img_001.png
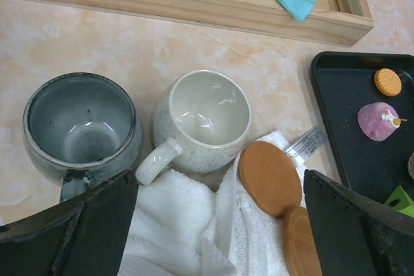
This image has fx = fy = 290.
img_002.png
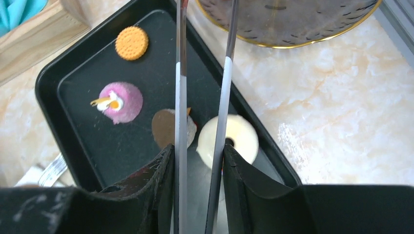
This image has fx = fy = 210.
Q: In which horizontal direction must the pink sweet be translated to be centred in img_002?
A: Right.
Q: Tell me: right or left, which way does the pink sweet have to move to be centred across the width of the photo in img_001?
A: Left.
